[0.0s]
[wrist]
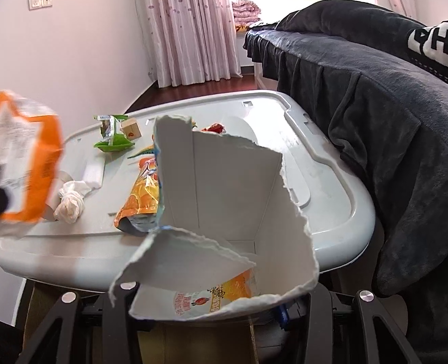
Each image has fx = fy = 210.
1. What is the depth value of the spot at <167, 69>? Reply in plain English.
Roughly 1.762 meters.
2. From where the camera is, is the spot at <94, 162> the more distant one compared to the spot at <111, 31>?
No.
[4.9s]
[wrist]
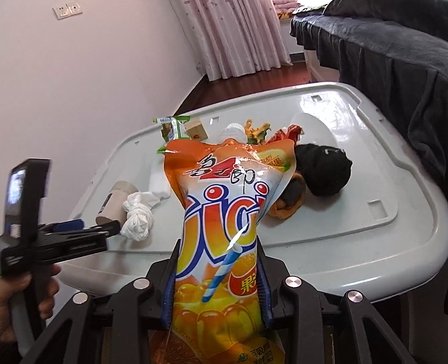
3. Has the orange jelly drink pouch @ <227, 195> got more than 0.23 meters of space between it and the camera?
No.
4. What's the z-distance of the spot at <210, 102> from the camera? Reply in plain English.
1.590 meters from the camera.
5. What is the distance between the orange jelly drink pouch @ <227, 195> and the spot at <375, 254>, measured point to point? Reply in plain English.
My estimate is 0.162 meters.
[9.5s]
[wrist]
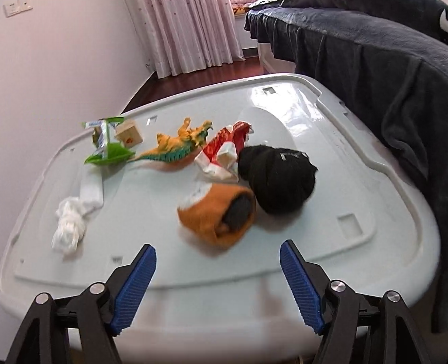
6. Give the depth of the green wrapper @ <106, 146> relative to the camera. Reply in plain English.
The green wrapper @ <106, 146> sits about 0.271 meters away.
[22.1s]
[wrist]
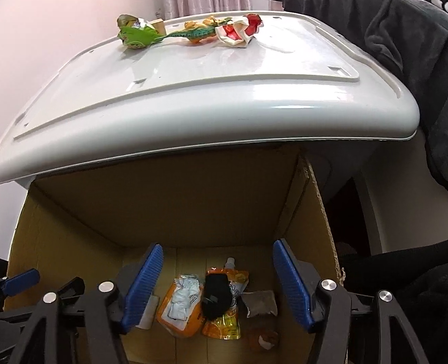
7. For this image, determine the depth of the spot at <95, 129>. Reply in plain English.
The depth is 0.157 meters.
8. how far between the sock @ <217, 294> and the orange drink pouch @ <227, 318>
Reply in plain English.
approx 0.051 meters
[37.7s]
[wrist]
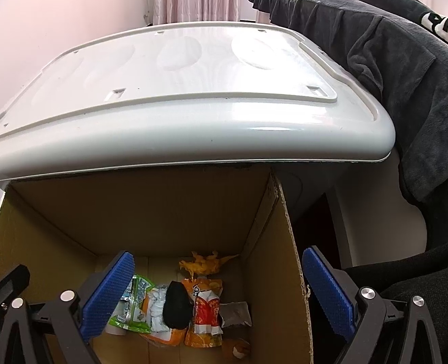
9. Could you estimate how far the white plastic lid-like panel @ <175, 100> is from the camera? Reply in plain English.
Depth: 0.187 meters.
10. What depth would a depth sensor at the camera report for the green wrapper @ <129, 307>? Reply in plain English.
Its depth is about 0.305 meters.
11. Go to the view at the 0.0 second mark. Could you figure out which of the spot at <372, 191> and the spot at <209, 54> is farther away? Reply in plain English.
The spot at <209, 54> is further.
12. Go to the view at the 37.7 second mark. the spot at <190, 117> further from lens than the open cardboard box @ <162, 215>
No.
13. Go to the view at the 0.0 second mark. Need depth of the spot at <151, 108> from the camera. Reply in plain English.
Around 0.499 meters.
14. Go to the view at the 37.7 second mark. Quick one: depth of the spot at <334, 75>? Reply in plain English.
About 0.253 meters from the camera.
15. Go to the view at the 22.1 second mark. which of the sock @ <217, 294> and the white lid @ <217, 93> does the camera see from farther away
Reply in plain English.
The sock, it's more distant.
